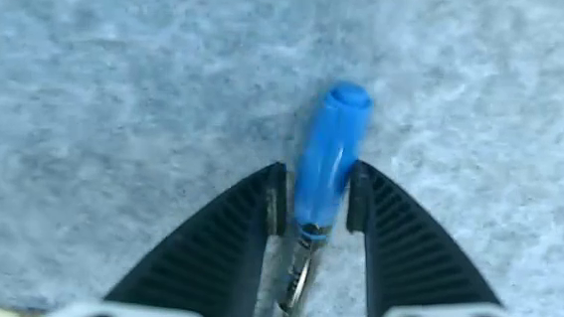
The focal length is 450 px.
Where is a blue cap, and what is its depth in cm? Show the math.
Pixel: (331, 152)
Edge pixels: (306, 224), (354, 85)
Span in pixels = sqrt((354 - 306)^2 + (224 - 85)^2) = 147 px
True span ≈ 4.1 cm
Distance from the camera = focal length * true span / span in pixels = 450 * 4.1 / 147 = 12.6 cm
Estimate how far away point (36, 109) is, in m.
0.124
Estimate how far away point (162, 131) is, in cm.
12.7
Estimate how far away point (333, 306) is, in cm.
16.1
